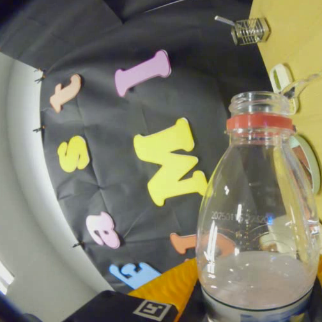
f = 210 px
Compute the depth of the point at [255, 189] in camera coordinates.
approximately 2.9in
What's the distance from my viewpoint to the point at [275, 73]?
approximately 17.5in
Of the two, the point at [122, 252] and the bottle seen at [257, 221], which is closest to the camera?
the bottle seen at [257, 221]
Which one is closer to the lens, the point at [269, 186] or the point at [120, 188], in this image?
the point at [269, 186]
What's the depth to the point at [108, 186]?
approximately 38.6in
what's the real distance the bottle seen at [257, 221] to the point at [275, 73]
approximately 21.3in
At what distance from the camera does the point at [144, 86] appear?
approximately 34.4in
